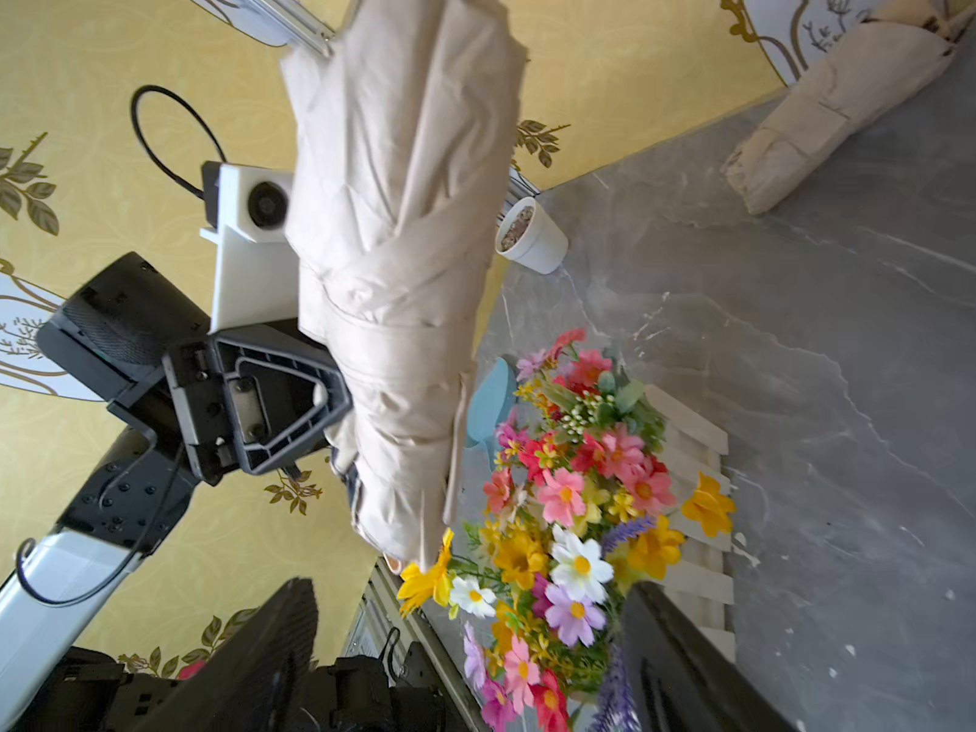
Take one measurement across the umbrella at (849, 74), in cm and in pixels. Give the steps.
True size ≈ 6.3 cm
Opposite edges: (830, 51), (880, 114)
Size in the image = √((880 − 830)² + (114 − 51)²) = 80 px
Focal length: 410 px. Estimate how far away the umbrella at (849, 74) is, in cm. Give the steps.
Depth = focal length × true size / size in the image = 410 × 6.3 / 80 = 32.3 cm
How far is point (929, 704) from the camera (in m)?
0.220
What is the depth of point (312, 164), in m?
0.109
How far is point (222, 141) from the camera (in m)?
0.641
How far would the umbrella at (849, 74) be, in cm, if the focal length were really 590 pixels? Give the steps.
Depth = focal length × true size / size in the image = 590 × 6.3 / 80 = 46.5 cm
